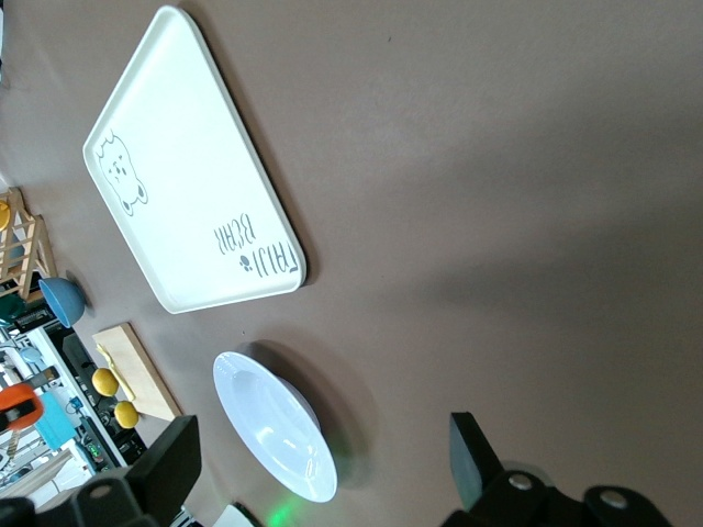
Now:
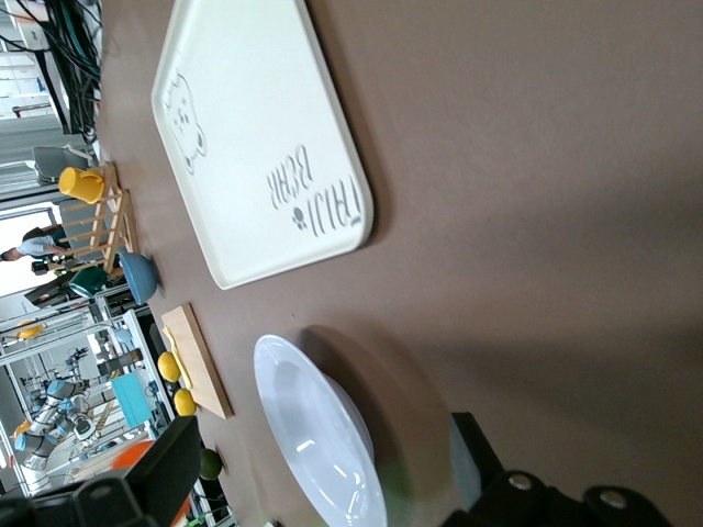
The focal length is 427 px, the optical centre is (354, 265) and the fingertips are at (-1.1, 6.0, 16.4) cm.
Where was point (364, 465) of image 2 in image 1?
[315, 439]
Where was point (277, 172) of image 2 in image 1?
[223, 229]
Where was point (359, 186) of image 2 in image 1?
[295, 249]
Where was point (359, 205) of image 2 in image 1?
[295, 260]
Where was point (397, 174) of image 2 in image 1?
[320, 241]
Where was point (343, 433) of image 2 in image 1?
[295, 418]
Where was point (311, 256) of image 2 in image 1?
[258, 292]
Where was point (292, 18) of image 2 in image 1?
[227, 119]
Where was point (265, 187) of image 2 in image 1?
[212, 237]
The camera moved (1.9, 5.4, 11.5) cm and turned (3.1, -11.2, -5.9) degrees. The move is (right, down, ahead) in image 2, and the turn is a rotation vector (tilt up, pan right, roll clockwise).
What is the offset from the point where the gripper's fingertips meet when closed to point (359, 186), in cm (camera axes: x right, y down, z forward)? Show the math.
Match in image 1: (295, 249)
Lens distortion: small
With the camera's turn undone = (295, 249) rotated by (-3.1, 11.2, 5.9) degrees = (380, 271)
Disparity in y = 271 − 186 = 85 px
Pixels from centre = 271 − 265 = 6 px
Depth = (focal length × move down − pixels from centre × move ahead) ÷ disparity = (427 × 5.4 − 6 × 11.5) ÷ 85 = (2305.8 − 69) ÷ 85 = 2236.8 ÷ 85 = 26.3 cm
Right of the camera = (x − centre x) × depth ÷ focal length = (359 − 354) × 26.3 ÷ 427 = 0.3 cm
Down from the camera = (y − centre y) × depth ÷ focal length = (186 − 265) × 26.3 ÷ 427 = -4.9 cm
Offset = (right, down, depth) − fingertips = (0.3, -4.9, 26.3) − (-1.1, 6.0, 16.4) = (1.4, -10.9, 9.9) cm
Would closing now pinch that exact spot? no
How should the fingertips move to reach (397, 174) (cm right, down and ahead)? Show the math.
Match in image 1: (320, 241)
Lens distortion: small
With the camera's turn undone = (320, 241) rotated by (-3.1, 11.2, 5.9) degrees = (405, 265)
Disparity in y = 265 − 174 = 91 px
Pixels from centre = 265 − 265 = 0 px
Depth = (focal length × move down − pixels from centre × move ahead) ÷ disparity = (427 × 5.4 − 0 × 11.5) ÷ 91 = (2305.8 − 0) ÷ 91 = 2305.8 ÷ 91 = 25.3 cm
Right of the camera = (x − centre x) × depth ÷ focal length = (397 − 354) × 25.3 ÷ 427 = 2.5 cm
Down from the camera = (y − centre y) × depth ÷ focal length = (174 − 265) × 25.3 ÷ 427 = -5.4 cm
Offset = (right, down, depth) − fingertips = (2.5, -5.4, 25.3) − (-1.1, 6.0, 16.4) = (3.6, -11.4, 8.9) cm
Would closing now pinch that exact spot? no
